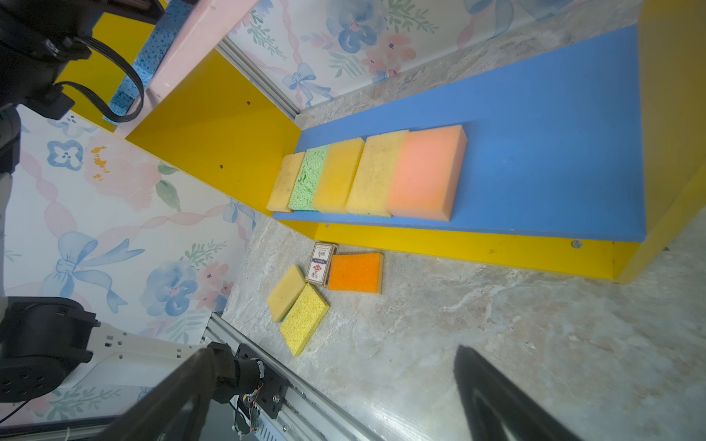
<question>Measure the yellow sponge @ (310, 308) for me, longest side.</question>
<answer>12.1 cm</answer>
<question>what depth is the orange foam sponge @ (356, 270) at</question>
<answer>48.1 cm</answer>
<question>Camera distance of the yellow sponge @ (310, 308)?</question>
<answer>52.4 cm</answer>
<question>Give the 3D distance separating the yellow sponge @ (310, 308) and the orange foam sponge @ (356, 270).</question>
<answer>13.3 cm</answer>
